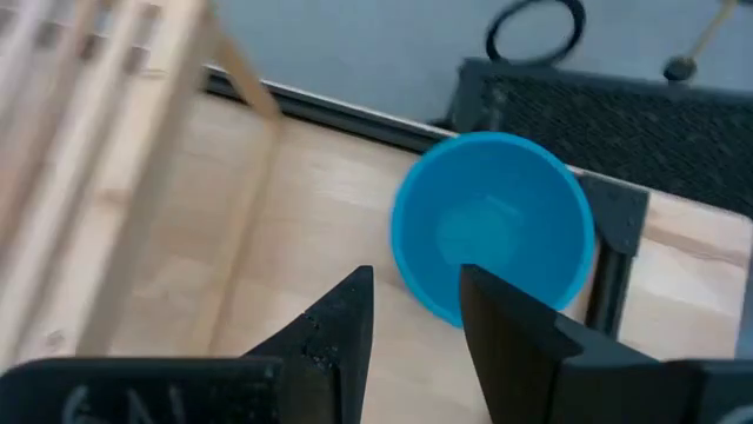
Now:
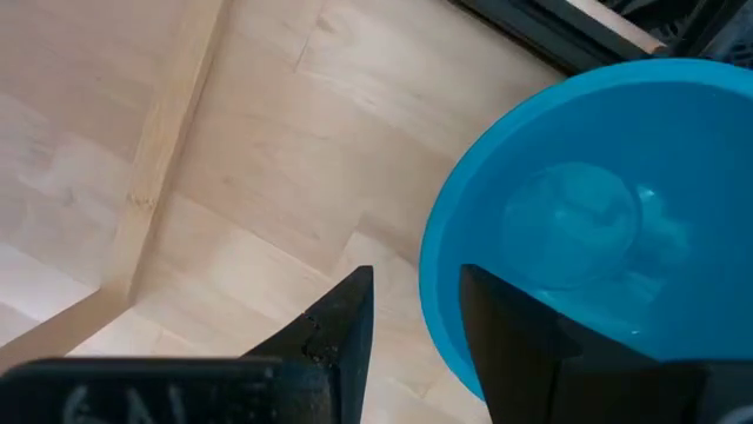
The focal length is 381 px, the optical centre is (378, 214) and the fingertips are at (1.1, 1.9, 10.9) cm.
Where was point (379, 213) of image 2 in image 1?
[367, 259]
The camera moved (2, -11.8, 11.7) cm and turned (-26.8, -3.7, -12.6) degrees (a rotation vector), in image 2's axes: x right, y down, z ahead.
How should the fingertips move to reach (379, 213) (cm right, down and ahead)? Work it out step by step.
Same point in image 1: (367, 259)
Lens distortion: small
With the camera's turn undone = (367, 259) rotated by (26.8, 3.7, 12.6) degrees = (403, 75)
Disparity in y = 75 − 213 = -138 px
Pixels from centre = 75 − 214 = -139 px
Depth = (focal length × move down − pixels from centre × move ahead) / disparity = (381 × (-11.8) − (-139) × 11.7) / (-138) = (-4495.8 − (-1626.3)) / (-138) = -2869.5 / (-138) = 20.8 cm
Right of the camera = (x − centre x) × depth / focal length = (379 − 378) × 20.8 / 381 = 0.1 cm
Down from the camera = (y − centre y) × depth / focal length = (213 − 214) × 20.8 / 381 = -0.1 cm
From the fingertips = (right, down, depth) − fingertips = (0.1, -0.1, 20.8) − (1.1, 1.9, 10.9) = (-1.0, -2.0, 9.9) cm
Would closing now pinch that exact spot? no
